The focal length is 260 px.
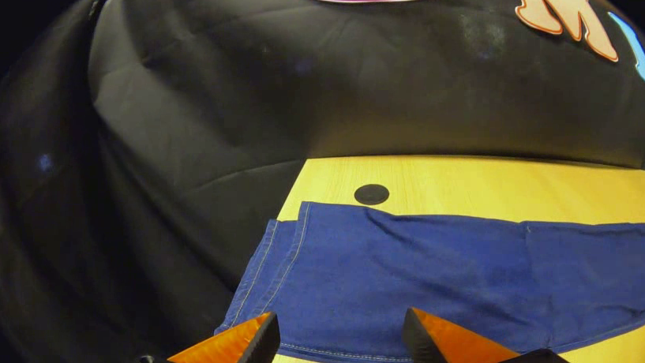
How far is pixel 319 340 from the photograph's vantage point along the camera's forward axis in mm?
200

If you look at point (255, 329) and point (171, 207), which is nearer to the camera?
point (255, 329)

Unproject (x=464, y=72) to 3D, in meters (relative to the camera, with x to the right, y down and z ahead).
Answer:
(0.229, -0.216, 0.338)

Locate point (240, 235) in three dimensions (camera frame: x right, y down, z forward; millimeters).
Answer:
(-228, 163, 654)

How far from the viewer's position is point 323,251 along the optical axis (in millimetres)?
298

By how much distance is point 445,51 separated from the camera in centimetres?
32.5

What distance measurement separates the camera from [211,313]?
2.419 feet

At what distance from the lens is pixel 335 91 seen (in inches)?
16.02

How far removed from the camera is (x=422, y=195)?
0.377 meters

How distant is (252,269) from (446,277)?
237mm

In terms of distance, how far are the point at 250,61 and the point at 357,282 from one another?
0.426 m

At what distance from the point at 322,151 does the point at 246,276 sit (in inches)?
11.92

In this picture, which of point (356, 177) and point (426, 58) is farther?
point (356, 177)

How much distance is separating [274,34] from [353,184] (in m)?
0.330

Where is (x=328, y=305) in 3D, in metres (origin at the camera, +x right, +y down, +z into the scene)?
(0.005, 0.146, 0.233)

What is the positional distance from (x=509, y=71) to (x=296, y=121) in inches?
15.84

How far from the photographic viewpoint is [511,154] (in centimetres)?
40.2

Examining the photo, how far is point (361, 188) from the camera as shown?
42.0 cm

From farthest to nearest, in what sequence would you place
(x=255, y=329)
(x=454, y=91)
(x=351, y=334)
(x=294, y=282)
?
(x=454, y=91) > (x=294, y=282) > (x=351, y=334) > (x=255, y=329)

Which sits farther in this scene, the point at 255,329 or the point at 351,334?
the point at 351,334

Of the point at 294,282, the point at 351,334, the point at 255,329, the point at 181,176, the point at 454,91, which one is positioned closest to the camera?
the point at 255,329

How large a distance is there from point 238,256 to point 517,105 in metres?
0.816

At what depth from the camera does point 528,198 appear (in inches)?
12.50
